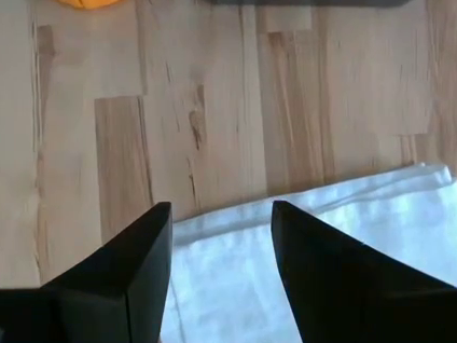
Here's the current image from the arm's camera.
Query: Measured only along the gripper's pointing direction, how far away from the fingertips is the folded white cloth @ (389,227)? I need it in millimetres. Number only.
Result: 125
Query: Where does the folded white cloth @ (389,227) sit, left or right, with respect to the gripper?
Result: right
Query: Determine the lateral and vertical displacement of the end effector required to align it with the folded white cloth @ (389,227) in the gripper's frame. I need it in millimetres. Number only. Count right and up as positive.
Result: 132, -82
